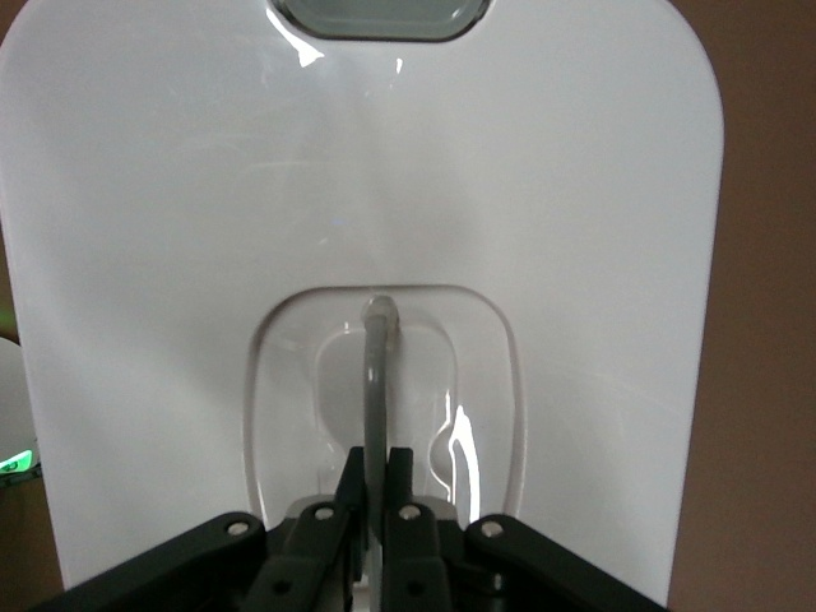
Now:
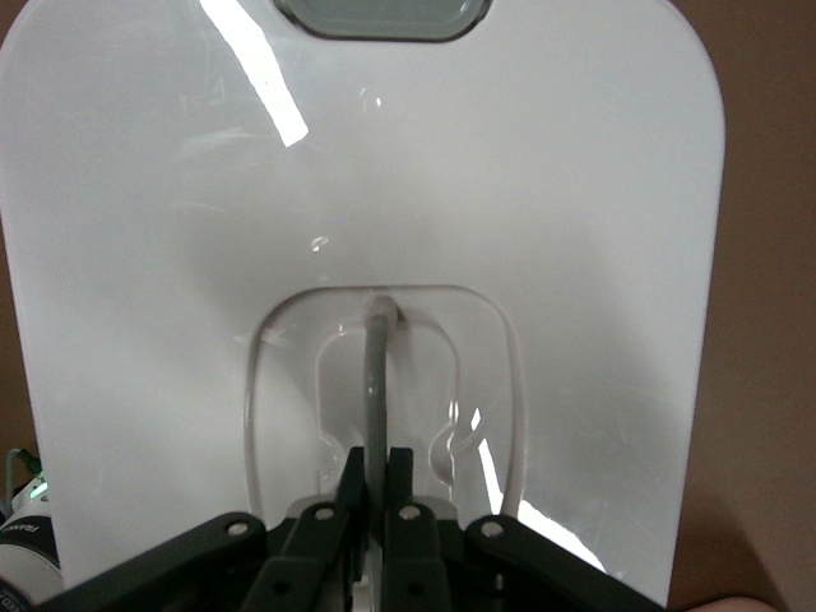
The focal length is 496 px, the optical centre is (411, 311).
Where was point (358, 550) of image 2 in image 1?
on the gripper
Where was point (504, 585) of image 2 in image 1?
on the gripper
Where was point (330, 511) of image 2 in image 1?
on the gripper
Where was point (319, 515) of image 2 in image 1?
on the gripper
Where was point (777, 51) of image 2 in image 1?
hidden
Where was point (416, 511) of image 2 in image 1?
on the gripper
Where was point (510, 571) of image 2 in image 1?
on the gripper
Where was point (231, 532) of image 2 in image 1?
on the gripper
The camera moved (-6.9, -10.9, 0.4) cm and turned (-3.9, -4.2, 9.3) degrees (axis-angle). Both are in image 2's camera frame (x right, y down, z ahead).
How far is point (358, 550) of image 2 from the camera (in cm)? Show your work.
Match in image 1: it moves with the camera, so can't triangulate
Estimated depth: about 13.1 cm
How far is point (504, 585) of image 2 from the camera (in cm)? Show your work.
Match in image 1: it moves with the camera, so can't triangulate
Estimated depth: about 10.6 cm
